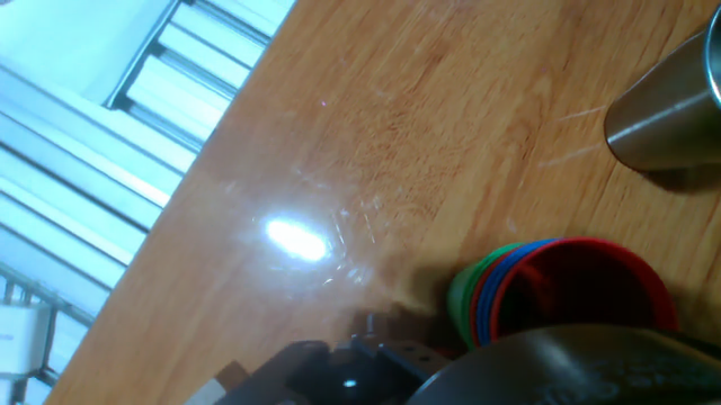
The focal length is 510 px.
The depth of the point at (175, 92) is fourteen inches.
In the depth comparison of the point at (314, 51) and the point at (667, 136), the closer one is the point at (667, 136).
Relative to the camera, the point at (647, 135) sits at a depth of thirteen inches.
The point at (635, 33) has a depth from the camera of fifteen inches.
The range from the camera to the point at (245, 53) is fifteen inches.
